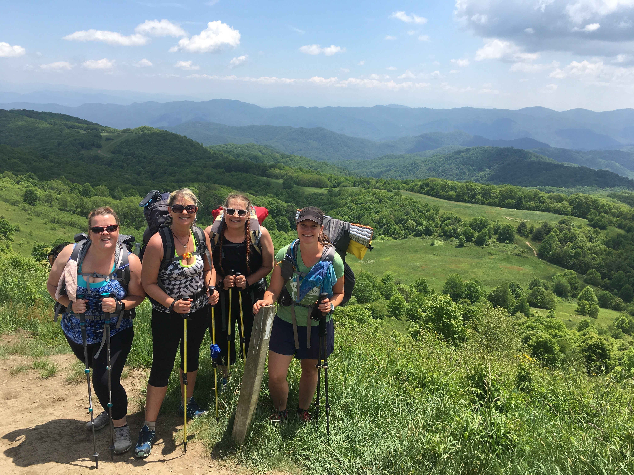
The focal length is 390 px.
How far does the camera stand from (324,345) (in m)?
3.34

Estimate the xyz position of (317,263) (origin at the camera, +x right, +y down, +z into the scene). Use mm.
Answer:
(2, 224, 3258)

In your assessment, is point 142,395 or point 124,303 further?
point 142,395

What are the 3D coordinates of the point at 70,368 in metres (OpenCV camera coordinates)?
(-2.92, 1.56, 4.58)

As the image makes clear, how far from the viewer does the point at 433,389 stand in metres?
3.99

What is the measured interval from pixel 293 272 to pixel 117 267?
4.61 feet

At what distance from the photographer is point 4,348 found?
4887 mm

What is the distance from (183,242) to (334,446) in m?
2.08

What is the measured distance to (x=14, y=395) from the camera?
4035 millimetres

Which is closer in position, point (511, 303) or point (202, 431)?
point (202, 431)

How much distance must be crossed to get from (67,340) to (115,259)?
0.76 metres

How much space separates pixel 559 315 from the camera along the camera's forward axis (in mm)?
73938

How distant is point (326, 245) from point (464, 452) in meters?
1.89

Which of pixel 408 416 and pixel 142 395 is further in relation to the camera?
pixel 142 395

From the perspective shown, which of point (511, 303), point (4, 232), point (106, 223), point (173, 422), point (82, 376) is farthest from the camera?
point (511, 303)

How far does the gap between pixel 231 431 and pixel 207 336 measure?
196 cm

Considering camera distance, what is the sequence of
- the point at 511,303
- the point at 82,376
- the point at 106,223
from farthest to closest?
the point at 511,303 > the point at 82,376 > the point at 106,223

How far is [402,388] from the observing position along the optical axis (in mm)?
3879

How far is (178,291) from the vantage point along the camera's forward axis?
3.21 m

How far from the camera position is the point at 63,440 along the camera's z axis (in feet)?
11.0

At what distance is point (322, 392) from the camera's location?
390 centimetres

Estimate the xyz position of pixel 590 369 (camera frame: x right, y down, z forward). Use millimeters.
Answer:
(3830, 1850, 5414)

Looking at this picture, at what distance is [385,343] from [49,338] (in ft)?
16.2
